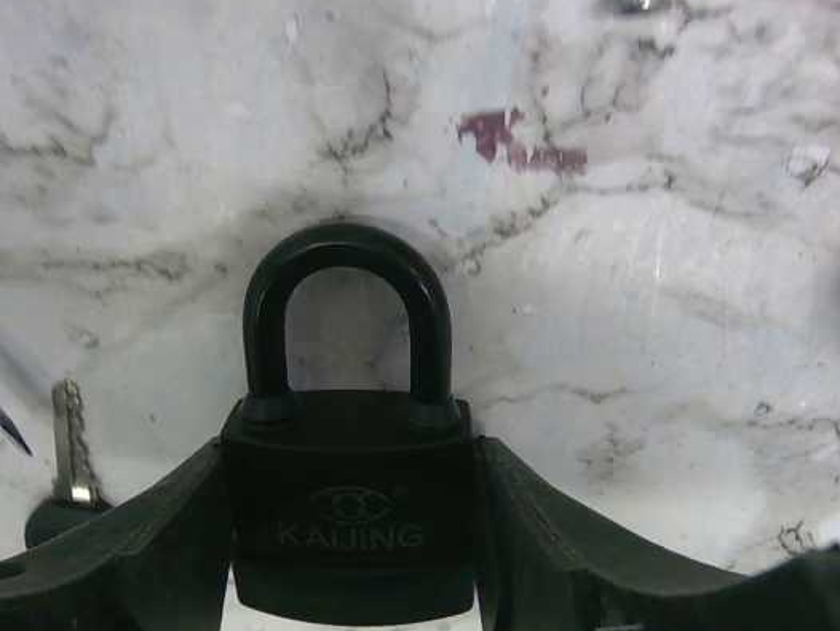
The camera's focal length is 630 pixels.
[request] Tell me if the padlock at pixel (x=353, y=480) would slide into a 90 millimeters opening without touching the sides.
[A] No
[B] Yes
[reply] B
